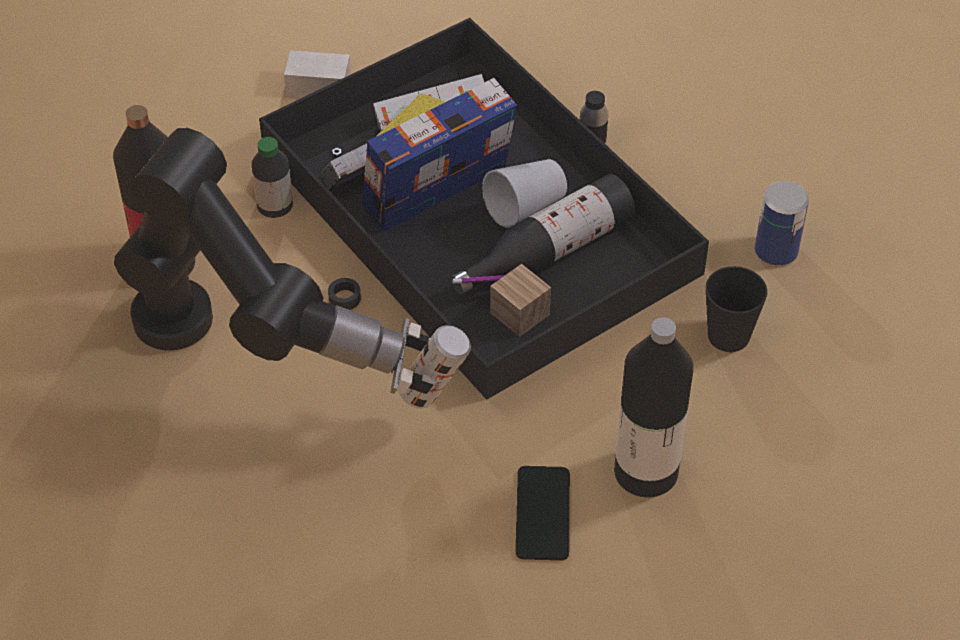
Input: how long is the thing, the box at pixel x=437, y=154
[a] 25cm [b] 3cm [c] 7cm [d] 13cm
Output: [a] 25cm
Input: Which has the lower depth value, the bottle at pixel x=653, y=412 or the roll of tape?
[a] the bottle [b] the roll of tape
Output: [a] the bottle
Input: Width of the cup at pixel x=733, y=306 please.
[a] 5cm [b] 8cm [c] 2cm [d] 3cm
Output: [b] 8cm
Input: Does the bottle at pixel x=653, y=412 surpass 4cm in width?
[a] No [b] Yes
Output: [b] Yes
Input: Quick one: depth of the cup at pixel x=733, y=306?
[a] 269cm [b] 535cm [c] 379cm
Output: [a] 269cm
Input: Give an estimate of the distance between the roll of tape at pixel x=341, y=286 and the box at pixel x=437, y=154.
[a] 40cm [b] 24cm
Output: [b] 24cm
